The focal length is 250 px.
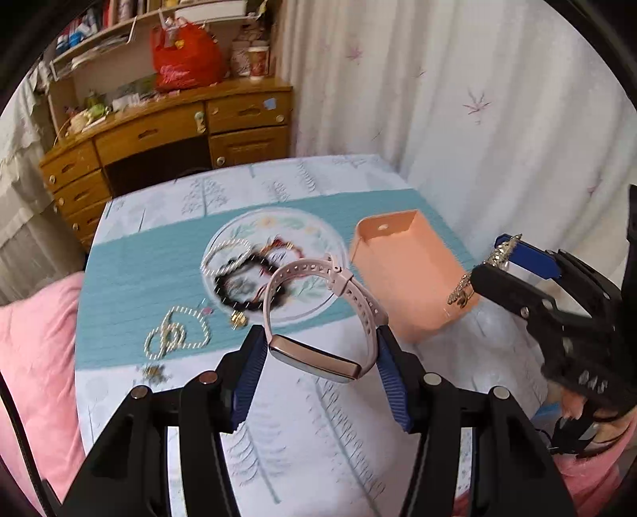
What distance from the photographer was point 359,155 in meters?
0.55

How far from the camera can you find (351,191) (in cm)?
44.6

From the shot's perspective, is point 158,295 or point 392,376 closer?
point 392,376

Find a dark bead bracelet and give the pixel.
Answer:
[239, 290]

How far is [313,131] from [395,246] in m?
0.60

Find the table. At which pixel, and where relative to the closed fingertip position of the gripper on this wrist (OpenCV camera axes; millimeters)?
(318, 438), offset (2, 134, 73)

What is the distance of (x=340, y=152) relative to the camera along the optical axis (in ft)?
2.40

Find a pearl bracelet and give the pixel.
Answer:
(225, 256)

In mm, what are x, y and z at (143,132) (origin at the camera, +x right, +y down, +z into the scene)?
(-661, -522, 647)

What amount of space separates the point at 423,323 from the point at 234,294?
24.2 centimetres

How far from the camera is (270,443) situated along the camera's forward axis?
7.66 inches

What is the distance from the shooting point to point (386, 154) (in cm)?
56.1

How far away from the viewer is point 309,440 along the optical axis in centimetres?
20.1

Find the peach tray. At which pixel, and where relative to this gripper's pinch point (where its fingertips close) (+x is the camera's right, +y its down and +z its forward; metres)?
[401, 274], offset (0.121, -0.028, 0.206)

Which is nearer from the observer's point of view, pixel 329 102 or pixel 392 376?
pixel 392 376

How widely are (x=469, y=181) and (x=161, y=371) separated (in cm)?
53.5

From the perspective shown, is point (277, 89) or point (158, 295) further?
point (277, 89)

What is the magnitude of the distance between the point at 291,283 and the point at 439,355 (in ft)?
0.70

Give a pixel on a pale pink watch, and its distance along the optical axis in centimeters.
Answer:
(318, 314), 28.8 centimeters

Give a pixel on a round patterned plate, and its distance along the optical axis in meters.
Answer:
[314,235], 0.365 meters

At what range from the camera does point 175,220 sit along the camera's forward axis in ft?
1.17

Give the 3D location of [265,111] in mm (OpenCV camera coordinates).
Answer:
(-204, -626, 811)

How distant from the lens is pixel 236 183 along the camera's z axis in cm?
42.5
